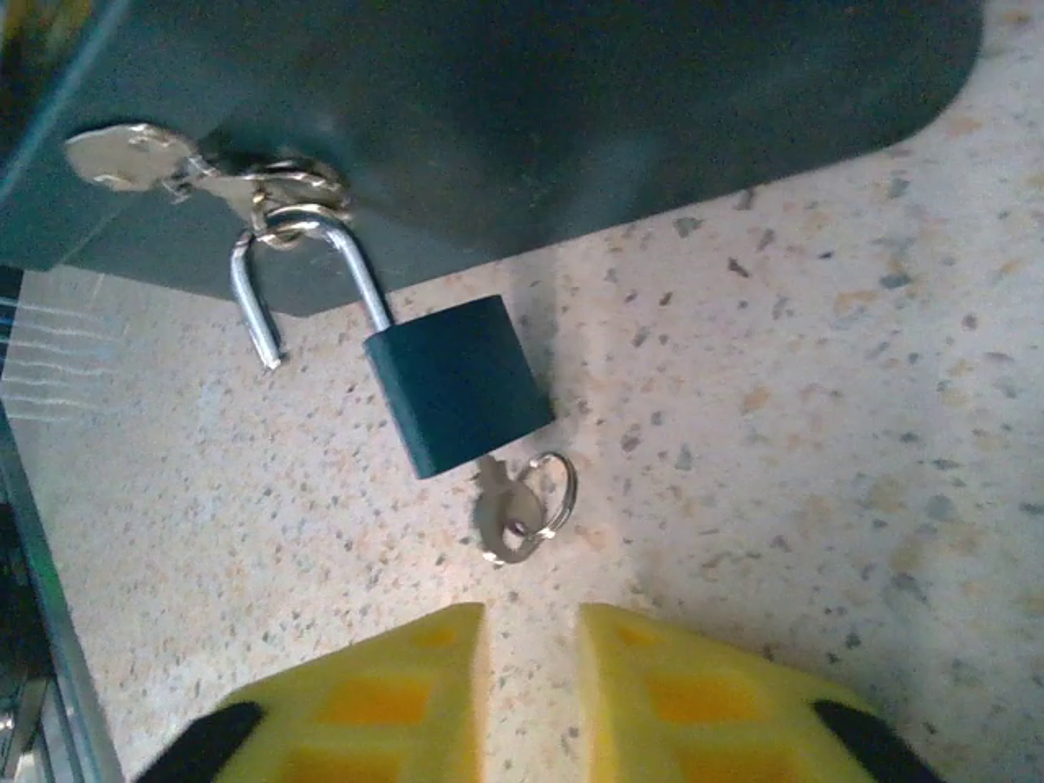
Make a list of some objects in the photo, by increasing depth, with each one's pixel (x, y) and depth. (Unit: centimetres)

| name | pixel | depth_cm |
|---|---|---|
| silver key | [139, 157] | 8.6 |
| dark green padlock | [459, 385] | 10.1 |
| metal key ring | [565, 509] | 10.8 |
| silver key | [511, 522] | 11.5 |

